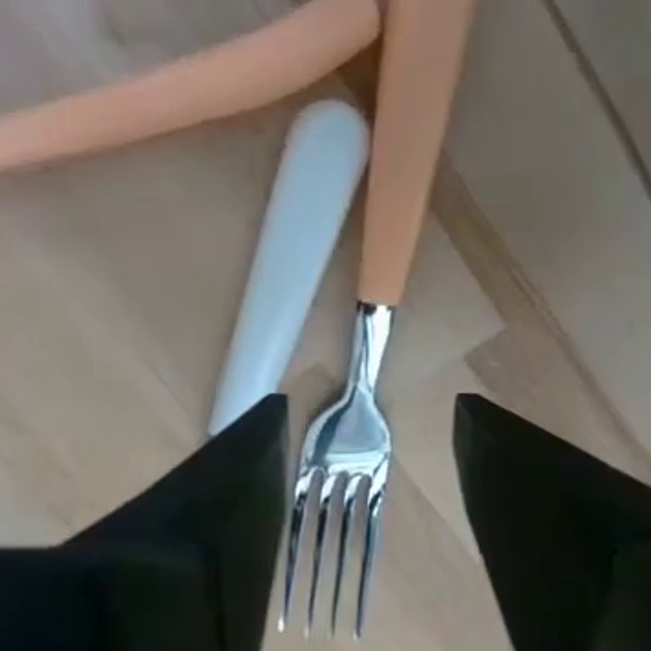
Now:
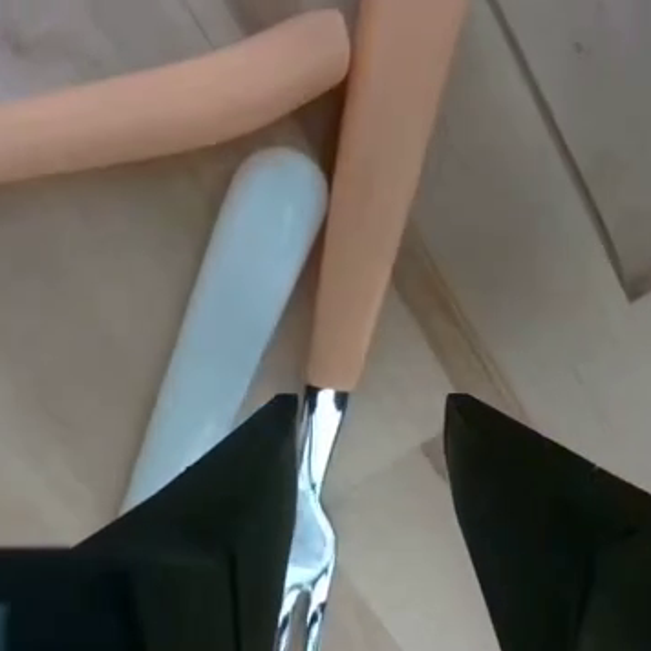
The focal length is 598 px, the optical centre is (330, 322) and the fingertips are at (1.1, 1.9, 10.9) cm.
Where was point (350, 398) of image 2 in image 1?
[397, 311]
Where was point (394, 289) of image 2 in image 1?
[433, 221]
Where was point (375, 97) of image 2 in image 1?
[401, 61]
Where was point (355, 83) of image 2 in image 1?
[387, 42]
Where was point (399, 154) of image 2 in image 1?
[428, 102]
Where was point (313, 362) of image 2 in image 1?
[362, 286]
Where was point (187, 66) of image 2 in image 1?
[244, 40]
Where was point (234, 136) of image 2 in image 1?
[283, 96]
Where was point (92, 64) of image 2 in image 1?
[174, 45]
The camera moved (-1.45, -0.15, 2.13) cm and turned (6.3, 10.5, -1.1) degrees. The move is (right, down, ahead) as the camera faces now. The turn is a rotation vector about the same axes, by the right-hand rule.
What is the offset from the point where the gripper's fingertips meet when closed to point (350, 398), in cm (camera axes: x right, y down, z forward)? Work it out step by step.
In image 1: (397, 311)
Lens distortion: small
Corrected for the turn = (397, 311) rotated by (-6.3, -10.5, 1.1) degrees = (287, 377)
Disparity in x = 287 - 350 = -63 px
Pixels from centre = 287 - 330 = -43 px
Depth = (focal length * move right - pixels from centre * move ahead) / disparity = (598 * (-1.45) - (-43) * 2.13) / (-63) = (-867.1 - (-91.59)) / (-63) = -775.51 / (-63) = 12.3 cm
Right of the camera = (x - centre x) * depth / focal length = (350 - 330) * 12.3 / 598 = 0.4 cm
Down from the camera = (y - centre y) * depth / focal length = (398 - 322) * 12.3 / 598 = 1.6 cm
From the fingertips = (right, down, depth) - fingertips = (0.4, 1.6, 12.3) - (1.1, 1.9, 10.9) = (-0.7, -0.3, 1.4) cm
Would closing now pinch that exact spot? maybe
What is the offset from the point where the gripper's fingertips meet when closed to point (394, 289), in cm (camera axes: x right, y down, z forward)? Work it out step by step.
In image 1: (433, 221)
Lens distortion: small
Corrected for the turn = (433, 221) rotated by (-6.3, -10.5, 1.1) degrees = (323, 290)
Disparity in x = 323 - 394 = -71 px
Pixels from centre = 323 - 330 = -7 px
Depth = (focal length * move right - pixels from centre * move ahead) / disparity = (598 * (-1.45) - (-7) * 2.13) / (-71) = (-867.1 - (-14.91)) / (-71) = -852.19 / (-71) = 12.0 cm
Right of the camera = (x - centre x) * depth / focal length = (394 - 330) * 12.0 / 598 = 1.3 cm
Down from the camera = (y - centre y) * depth / focal length = (289 - 322) * 12.0 / 598 = -0.7 cm
From the fingertips = (right, down, depth) - fingertips = (1.3, -0.7, 12.0) - (1.1, 1.9, 10.9) = (0.2, -2.6, 1.1) cm
Would closing now pinch that exact spot? no
